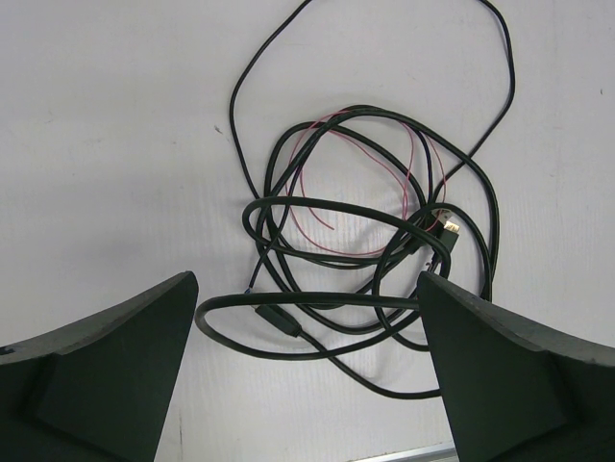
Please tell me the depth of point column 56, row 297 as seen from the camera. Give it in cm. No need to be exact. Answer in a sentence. The camera is 27 cm from point column 56, row 297.
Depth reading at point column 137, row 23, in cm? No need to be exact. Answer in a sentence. I'd estimate 28 cm.
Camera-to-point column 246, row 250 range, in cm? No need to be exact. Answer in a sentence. The camera is 29 cm from point column 246, row 250.
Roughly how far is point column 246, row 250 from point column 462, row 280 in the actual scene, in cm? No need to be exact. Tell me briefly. About 19 cm apart.
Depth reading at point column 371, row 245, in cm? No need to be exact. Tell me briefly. Depth: 31 cm.
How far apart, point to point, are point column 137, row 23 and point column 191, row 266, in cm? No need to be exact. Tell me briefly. approx 18 cm
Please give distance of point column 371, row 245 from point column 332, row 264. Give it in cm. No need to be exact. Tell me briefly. About 4 cm apart.
